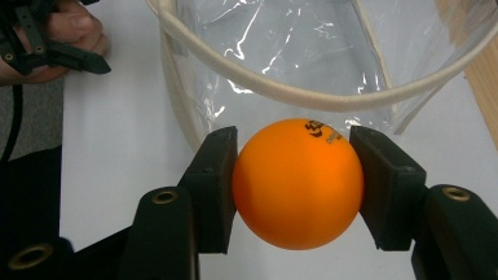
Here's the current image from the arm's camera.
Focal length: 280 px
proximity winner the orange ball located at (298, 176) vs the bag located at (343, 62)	orange ball
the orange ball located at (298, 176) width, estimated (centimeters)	4
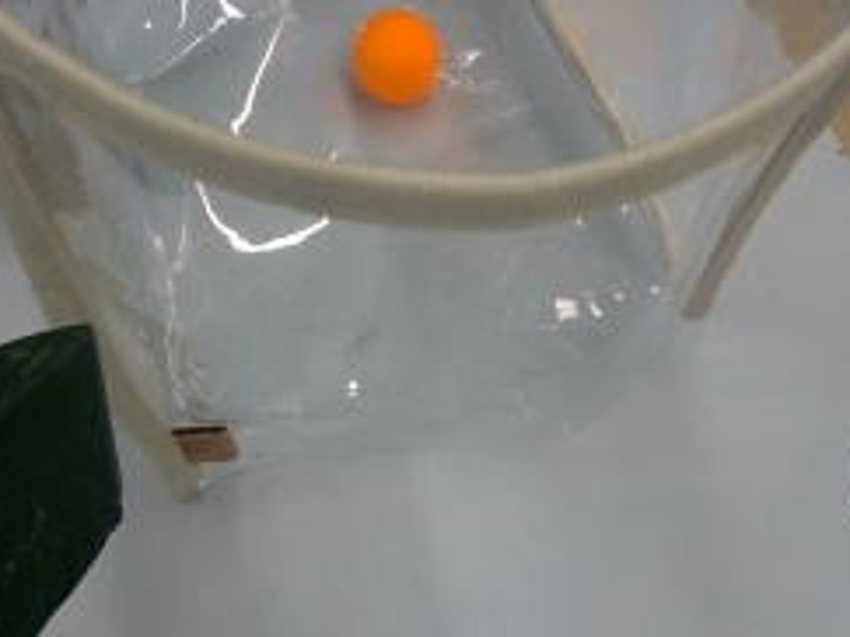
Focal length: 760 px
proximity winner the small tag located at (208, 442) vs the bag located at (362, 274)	small tag
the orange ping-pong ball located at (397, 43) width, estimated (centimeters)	4
